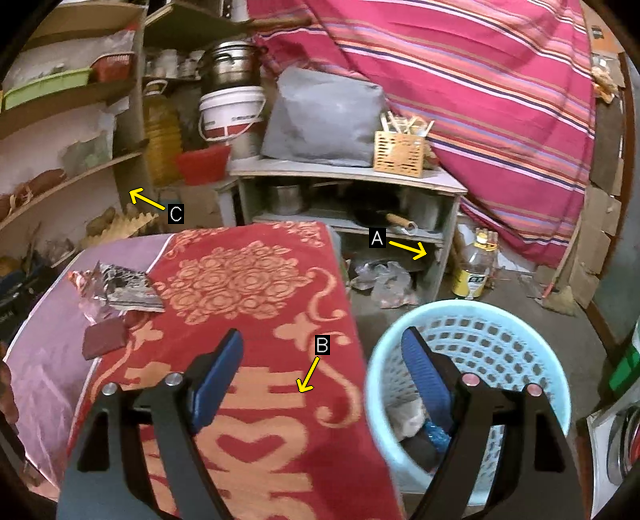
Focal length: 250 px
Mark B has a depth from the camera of 0.207 meters.
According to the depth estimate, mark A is 0.968 meters from the camera.
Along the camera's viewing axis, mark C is 0.763 meters out.
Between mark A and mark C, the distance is 1.259 meters.
